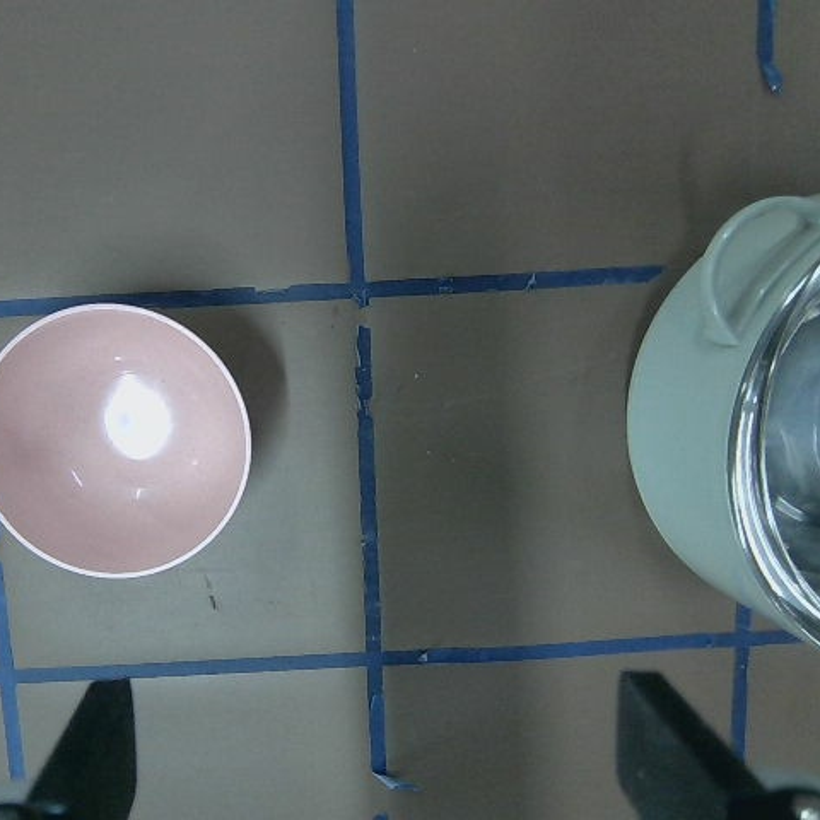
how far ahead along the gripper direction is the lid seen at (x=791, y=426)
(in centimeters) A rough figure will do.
Approximately 30cm.
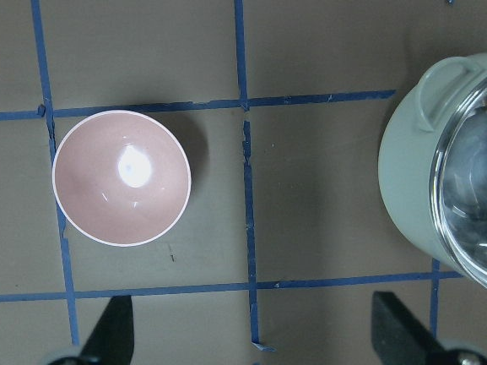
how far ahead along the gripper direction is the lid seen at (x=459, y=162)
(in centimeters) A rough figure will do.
Approximately 29cm.
